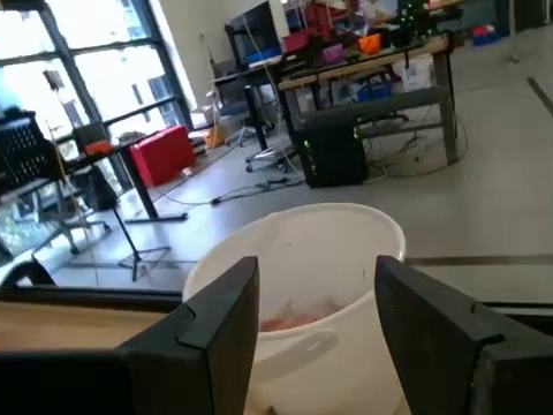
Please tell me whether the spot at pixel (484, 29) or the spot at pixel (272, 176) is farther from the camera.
The spot at pixel (484, 29)
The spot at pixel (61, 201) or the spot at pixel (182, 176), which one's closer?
The spot at pixel (61, 201)
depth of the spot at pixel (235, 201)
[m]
3.42 metres
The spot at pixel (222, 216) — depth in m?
3.19 metres
